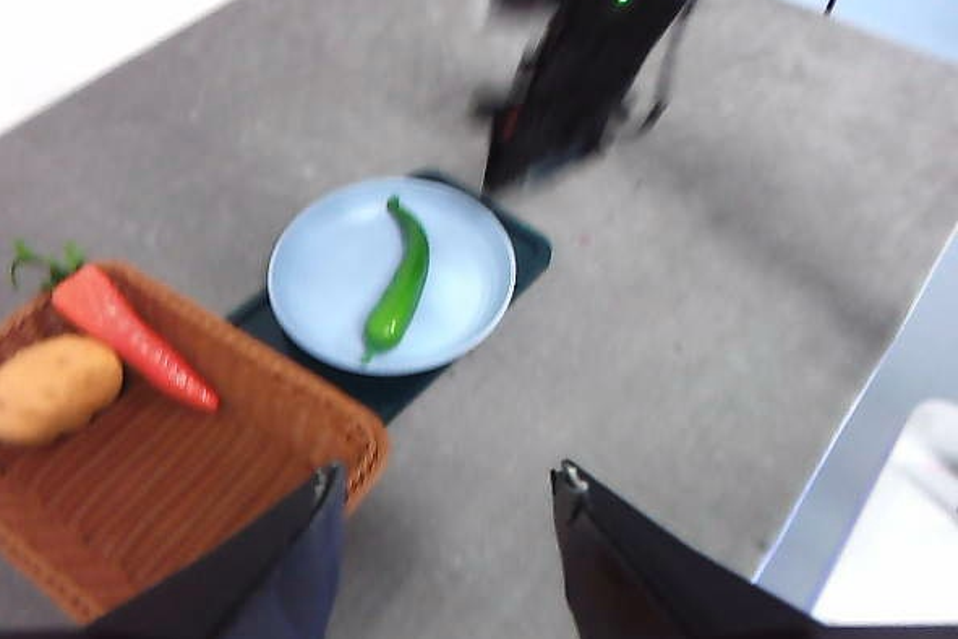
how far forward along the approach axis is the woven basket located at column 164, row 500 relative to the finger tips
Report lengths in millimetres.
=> Roughly 318 mm.
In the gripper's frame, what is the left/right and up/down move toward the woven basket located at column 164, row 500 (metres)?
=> You'd move 0.195 m to the left and 0.208 m down.
